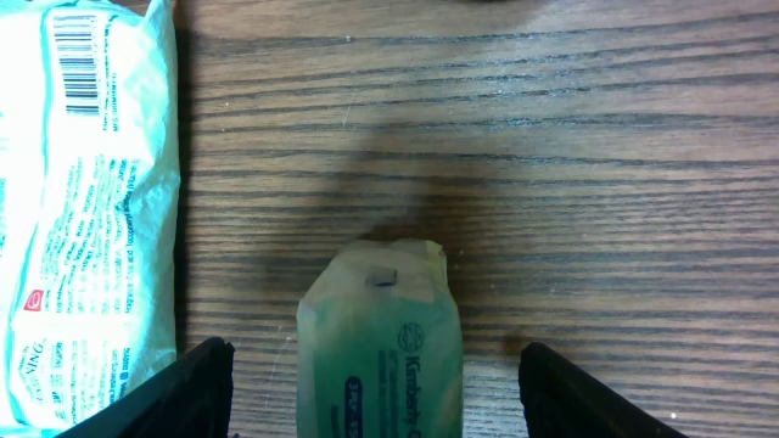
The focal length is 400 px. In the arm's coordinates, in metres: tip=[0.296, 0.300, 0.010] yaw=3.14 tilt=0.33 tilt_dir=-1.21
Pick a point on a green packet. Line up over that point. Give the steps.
Green packet: pixel (380, 336)
Going straight down, the gripper lands at: (393, 332)
Offset right in the picture: about 0.004 m
Offset up in the picture: about 0.021 m
Picture right, in the arm's axes = (cos(yaw), sin(yaw)) = (cos(3.14), sin(3.14)) = (-1.000, 0.002)
Picture up, in the arm's axes = (-sin(yaw), cos(yaw)) = (-0.002, -1.000)
Move = offset right * picture right + offset up * picture up = 0.004 * (-1.000, 0.002) + 0.021 * (-0.002, -1.000) = (-0.004, -0.021) m
New position = tip + move = (0.296, 0.300) + (-0.004, -0.021) = (0.292, 0.279) m
Distance to move = sqrt((-0.004)^2 + (-0.021)^2) = 0.021 m
Lined up already (within 0.02 m)? 0.021 >= 0.02, so no
